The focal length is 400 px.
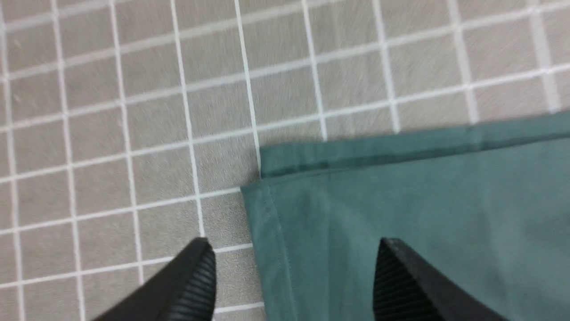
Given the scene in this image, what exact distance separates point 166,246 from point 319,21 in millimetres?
181

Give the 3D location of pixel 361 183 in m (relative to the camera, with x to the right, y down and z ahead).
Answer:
(0.047, 0.011, 0.252)

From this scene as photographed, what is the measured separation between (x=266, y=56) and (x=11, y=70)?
0.194m

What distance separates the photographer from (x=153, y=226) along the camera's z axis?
0.276 m

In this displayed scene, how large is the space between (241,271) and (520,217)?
0.173 meters

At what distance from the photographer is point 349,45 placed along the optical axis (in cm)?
26.0

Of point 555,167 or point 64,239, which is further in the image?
point 64,239

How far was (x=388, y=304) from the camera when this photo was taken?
0.338ft

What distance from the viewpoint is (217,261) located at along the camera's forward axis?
0.267 meters

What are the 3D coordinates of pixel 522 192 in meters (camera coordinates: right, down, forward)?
(0.138, 0.016, 0.236)

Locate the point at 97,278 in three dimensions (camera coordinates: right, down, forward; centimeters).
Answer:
(-13.1, 7.8, 27.9)

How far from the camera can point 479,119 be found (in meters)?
0.245

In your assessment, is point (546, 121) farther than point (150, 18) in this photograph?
No

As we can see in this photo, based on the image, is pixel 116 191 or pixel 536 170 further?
pixel 116 191

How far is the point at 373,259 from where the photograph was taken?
0.247 metres

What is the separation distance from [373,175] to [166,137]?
5.58 inches

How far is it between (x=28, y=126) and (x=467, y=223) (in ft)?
1.007

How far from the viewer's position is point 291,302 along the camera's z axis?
256mm

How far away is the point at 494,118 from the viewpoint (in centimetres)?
24.4

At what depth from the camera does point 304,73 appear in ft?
0.863
